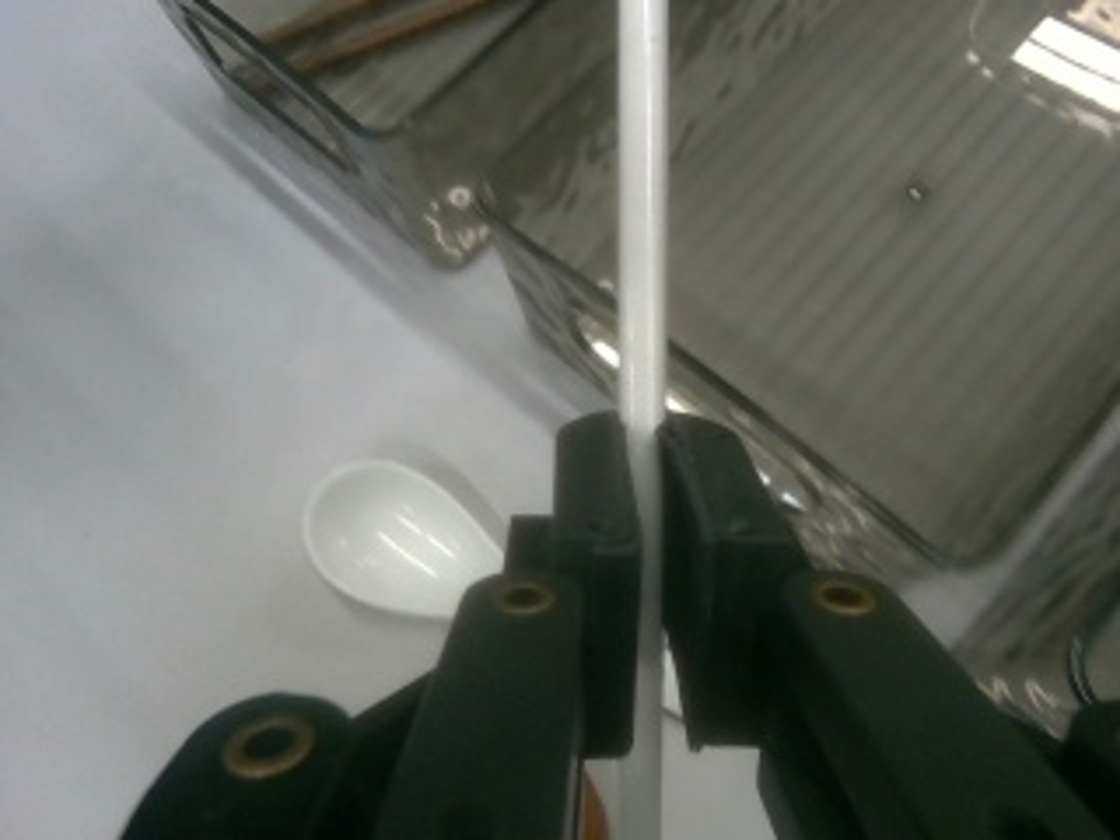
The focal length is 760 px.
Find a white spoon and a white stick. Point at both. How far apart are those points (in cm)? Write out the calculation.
White spoon: at (400, 551), depth ≈ 23.8 cm
White stick: at (649, 341), depth ≈ 9.2 cm
Difference in the image plane ≈ 8.1 cm
Depth difference = 23.8 - 9.2 = 14.6 cm
Straight-line distance = sqrt(difference in the image plane^2 + depth difference^2) = sqrt(8.1^2 + 14.6^2) = 16.7 cm
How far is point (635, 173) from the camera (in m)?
0.091
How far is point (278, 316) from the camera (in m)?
0.285
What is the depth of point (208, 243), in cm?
29.9
